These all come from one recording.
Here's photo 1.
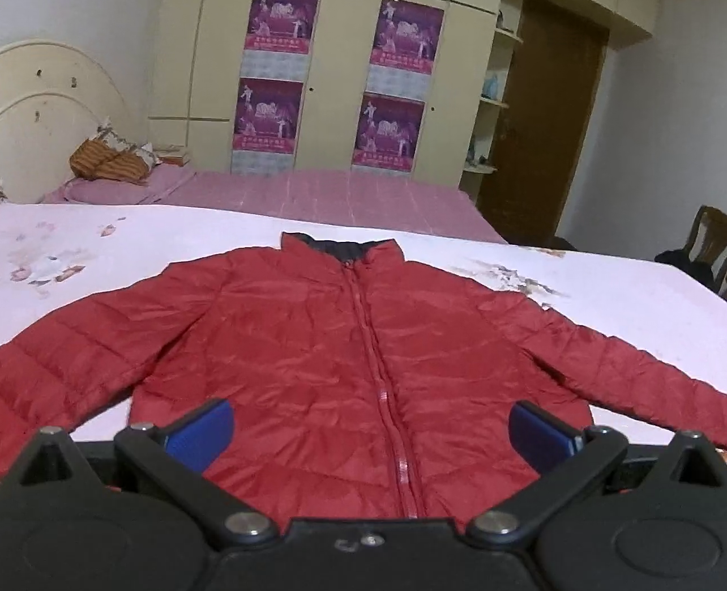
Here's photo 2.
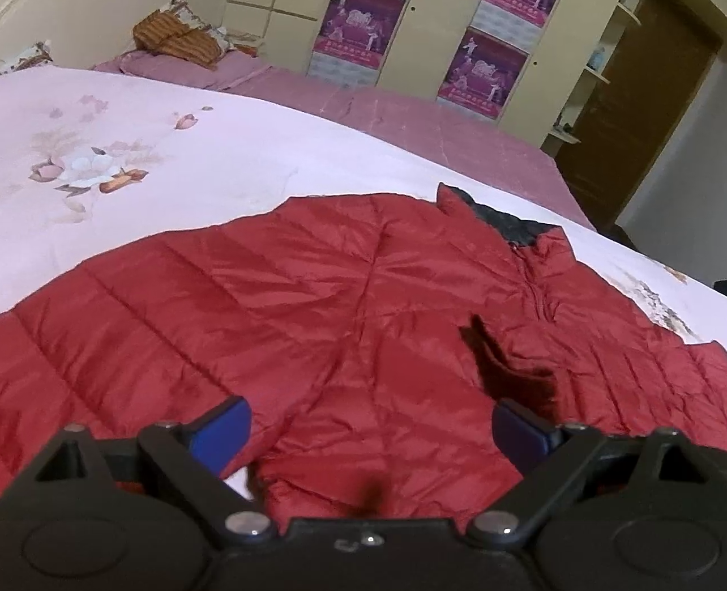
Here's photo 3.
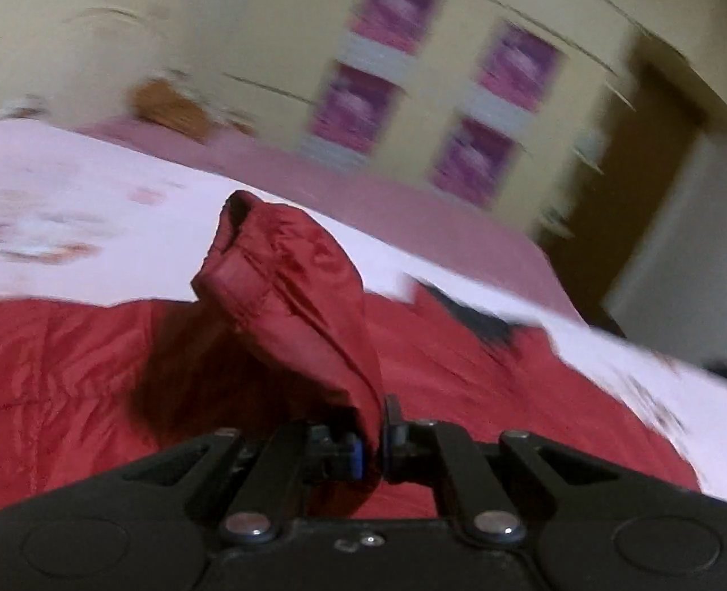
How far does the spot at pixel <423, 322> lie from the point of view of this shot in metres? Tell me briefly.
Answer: The spot at pixel <423, 322> sits about 0.35 m away.
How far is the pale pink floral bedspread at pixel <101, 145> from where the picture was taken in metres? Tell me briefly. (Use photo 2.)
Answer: Depth: 0.31 m.
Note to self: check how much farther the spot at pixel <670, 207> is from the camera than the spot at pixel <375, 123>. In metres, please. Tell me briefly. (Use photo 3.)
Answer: Looks like 0.40 m.
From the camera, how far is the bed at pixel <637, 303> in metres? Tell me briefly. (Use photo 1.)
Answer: It's 0.66 m away.
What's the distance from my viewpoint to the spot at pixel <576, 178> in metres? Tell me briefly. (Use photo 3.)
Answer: Maybe 2.39 m.
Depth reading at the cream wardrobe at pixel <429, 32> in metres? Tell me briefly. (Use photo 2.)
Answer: Around 1.78 m.
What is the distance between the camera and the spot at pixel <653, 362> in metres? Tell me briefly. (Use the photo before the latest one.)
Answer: The spot at pixel <653, 362> sits about 0.34 m away.
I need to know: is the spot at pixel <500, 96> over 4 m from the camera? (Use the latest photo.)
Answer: No.
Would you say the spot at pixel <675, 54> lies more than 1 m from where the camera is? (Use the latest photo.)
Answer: Yes.
